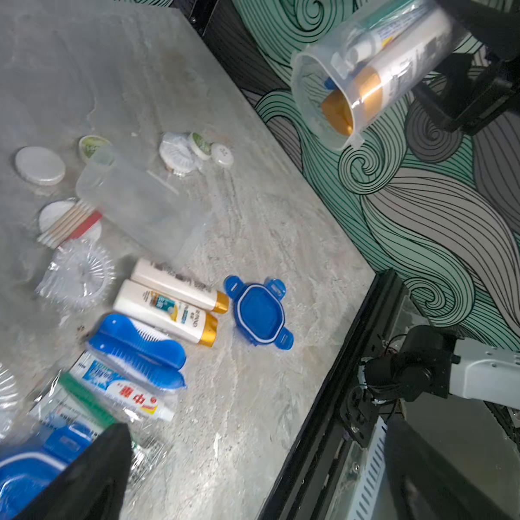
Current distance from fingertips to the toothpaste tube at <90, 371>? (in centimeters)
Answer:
25.3 cm.
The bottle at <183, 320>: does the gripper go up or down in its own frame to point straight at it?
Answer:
Down.
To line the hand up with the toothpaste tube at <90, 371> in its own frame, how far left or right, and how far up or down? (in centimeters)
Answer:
Left by 16.2 cm, then down by 12.7 cm.
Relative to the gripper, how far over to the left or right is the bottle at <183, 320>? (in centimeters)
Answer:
Left by 8.4 cm.
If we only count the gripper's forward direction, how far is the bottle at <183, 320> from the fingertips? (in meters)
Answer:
0.210 m.
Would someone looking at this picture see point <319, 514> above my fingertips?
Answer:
No.
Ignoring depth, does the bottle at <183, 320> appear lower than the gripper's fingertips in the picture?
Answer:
No.
